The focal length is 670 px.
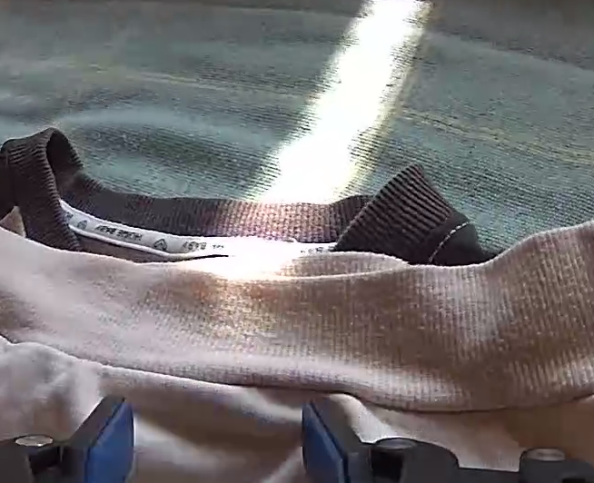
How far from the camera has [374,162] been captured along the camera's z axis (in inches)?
9.46

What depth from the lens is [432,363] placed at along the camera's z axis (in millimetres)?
173

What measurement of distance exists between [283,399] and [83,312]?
0.078 meters

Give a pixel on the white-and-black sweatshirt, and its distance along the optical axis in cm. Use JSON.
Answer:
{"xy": [243, 324], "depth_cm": 19.4}

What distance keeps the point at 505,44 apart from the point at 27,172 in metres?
0.203

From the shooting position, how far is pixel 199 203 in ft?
0.791

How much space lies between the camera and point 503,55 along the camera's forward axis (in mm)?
261

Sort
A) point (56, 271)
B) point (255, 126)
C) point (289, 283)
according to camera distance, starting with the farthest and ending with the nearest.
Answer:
point (255, 126) → point (56, 271) → point (289, 283)

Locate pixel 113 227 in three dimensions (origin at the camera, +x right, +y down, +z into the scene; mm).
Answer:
(-68, -5, 244)

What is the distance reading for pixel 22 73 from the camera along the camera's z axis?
1.132ft

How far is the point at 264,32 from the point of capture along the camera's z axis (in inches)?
12.00

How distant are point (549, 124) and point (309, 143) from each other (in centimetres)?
9.1

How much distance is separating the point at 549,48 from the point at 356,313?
0.151 m

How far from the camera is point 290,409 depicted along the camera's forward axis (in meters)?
0.164

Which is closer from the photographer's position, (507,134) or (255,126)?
(507,134)

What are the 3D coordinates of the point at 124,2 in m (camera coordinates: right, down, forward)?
(-0.095, -0.137, 0.362)

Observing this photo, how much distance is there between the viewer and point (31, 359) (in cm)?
18.0

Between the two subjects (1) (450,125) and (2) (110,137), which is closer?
(1) (450,125)
